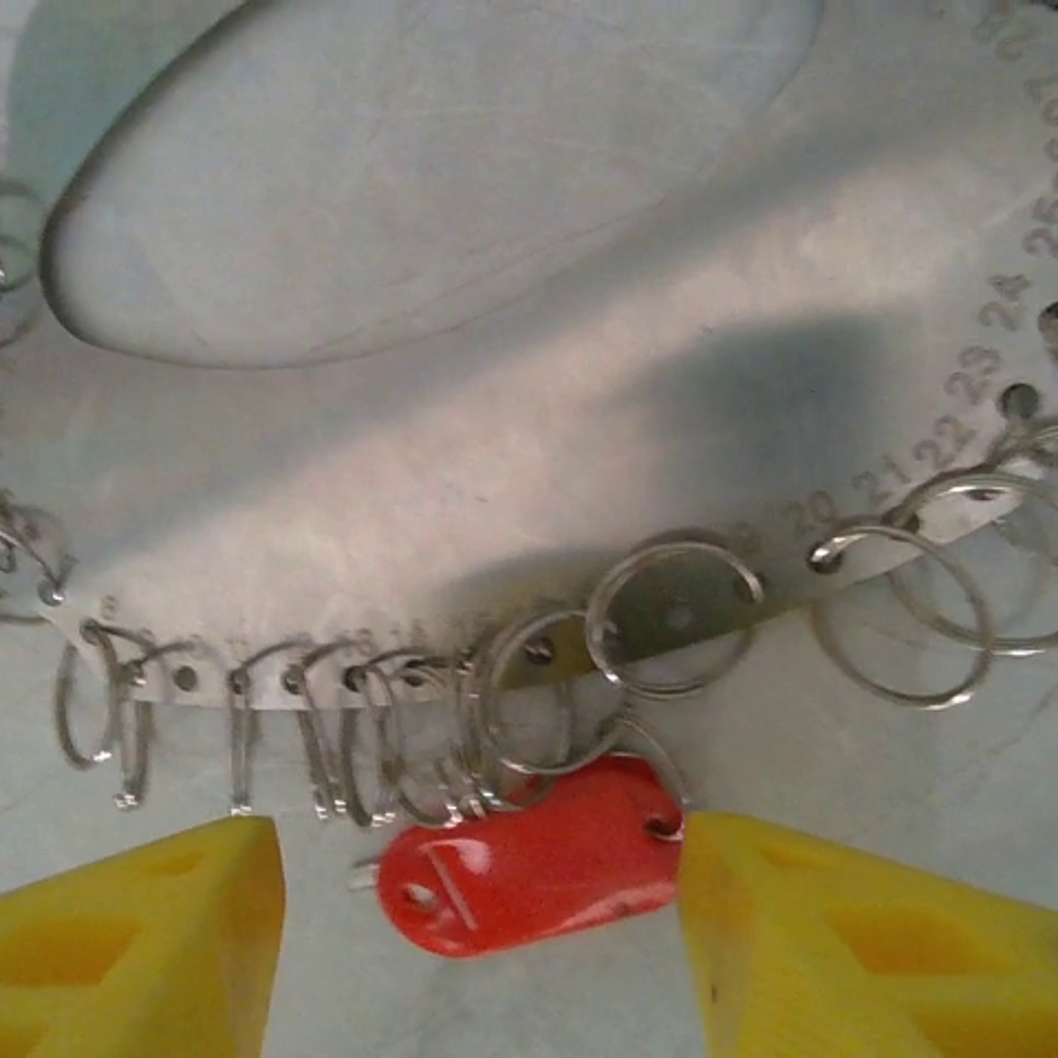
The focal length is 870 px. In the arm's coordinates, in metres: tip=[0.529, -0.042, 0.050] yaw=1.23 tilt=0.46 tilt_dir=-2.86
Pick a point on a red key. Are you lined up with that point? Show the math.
Red key: pixel (541, 860)
Spot straight below the gripper: (535, 764)
Gap right in the image ≈ 0.002 m
Gap up in the image ≈ -0.013 m
Image right, in the arm's axes = (cos(yaw), sin(yaw)) = (cos(1.23), sin(1.23)) = (0.334, 0.942)
Image up, in the arm's axes = (-sin(yaw), cos(yaw)) = (-0.942, 0.334)
Move = gap right × image right + gap up × image up = 0.002 × (0.334, 0.942) + (-0.013) × (-0.942, 0.334) = (0.013, -0.002) m
Target = tip + move = (0.529, -0.042) + (0.013, -0.002) = (0.542, -0.044) m
Length of the move = √(0.013² + (-0.002)²) = 0.013 m
Lined up (within 0.02 m)? 0.013 < 0.02, so yes
